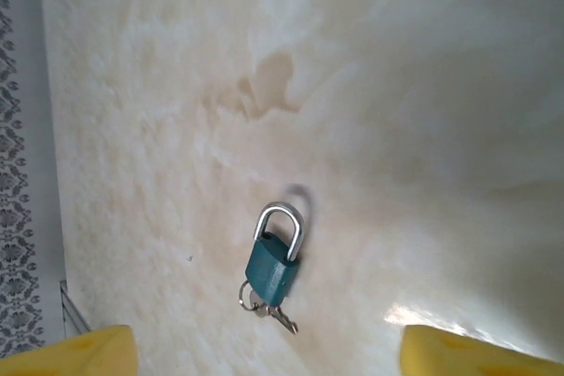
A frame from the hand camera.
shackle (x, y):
(281, 223)
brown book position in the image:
no brown book visible
